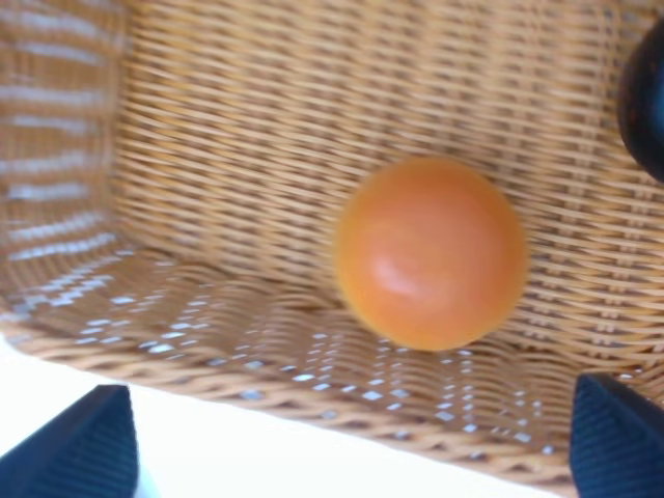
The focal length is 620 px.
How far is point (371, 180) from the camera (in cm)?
23.4
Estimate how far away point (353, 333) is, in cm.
25.7
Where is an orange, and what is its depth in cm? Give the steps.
Position in the image: (432, 246)
Edge pixels: (379, 172), (479, 336)
Size in pixels = sqrt((479 - 379)^2 + (336 - 172)^2) = 192 px
Physical size ≈ 7.0 cm
Depth = focal length * physical size / size in pixels = 620 * 7.0 / 192 = 22.6 cm
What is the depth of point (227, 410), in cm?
29.6
